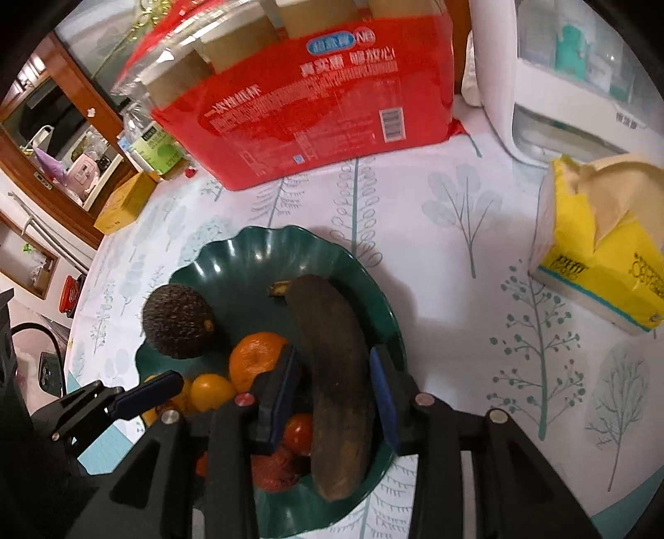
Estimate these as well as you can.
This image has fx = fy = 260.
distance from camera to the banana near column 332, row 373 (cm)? ~12.2 cm.
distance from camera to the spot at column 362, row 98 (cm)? ~16.9 cm.
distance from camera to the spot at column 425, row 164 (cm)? ~21.4 cm.
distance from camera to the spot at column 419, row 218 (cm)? ~19.1 cm.
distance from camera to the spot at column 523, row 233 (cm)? ~15.8 cm.
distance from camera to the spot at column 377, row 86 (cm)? ~15.6 cm.
